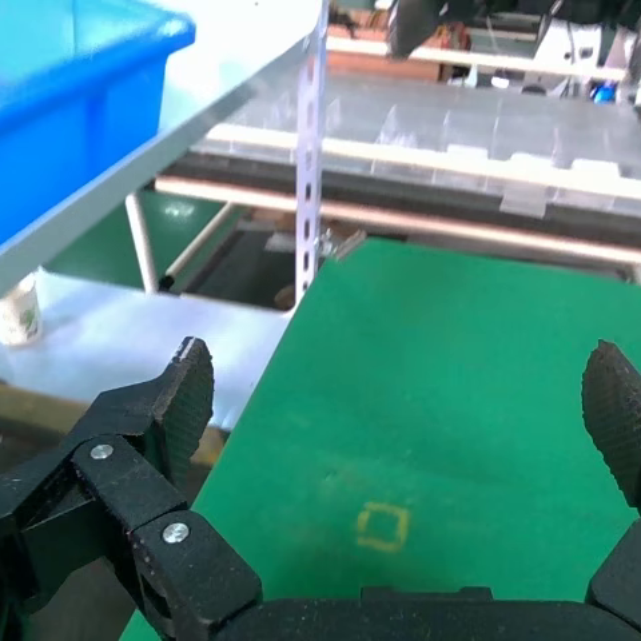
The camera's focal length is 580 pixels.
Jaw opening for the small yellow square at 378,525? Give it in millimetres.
44
